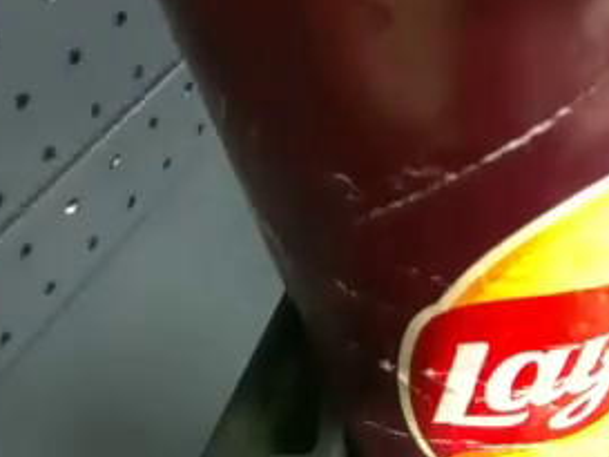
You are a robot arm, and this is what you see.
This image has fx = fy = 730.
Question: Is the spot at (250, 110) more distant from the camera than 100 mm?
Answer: No.

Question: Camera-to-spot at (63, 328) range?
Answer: 308 mm.

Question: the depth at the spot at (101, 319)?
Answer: 309 mm.

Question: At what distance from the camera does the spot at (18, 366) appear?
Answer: 298 mm.

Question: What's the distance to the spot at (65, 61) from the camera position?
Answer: 280 mm.

